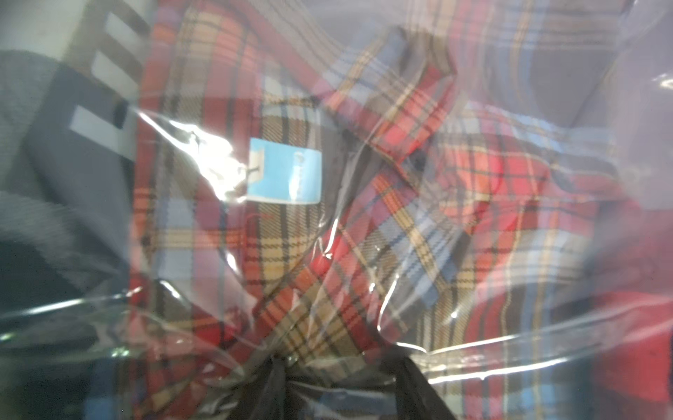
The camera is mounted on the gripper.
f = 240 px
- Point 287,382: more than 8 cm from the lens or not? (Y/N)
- Y
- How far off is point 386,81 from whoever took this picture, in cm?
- 9.9 cm
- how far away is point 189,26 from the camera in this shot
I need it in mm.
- 93 mm
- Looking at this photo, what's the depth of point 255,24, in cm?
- 9.7 cm
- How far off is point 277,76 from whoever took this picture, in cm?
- 9.3 cm
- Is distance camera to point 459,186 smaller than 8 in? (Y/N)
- Y
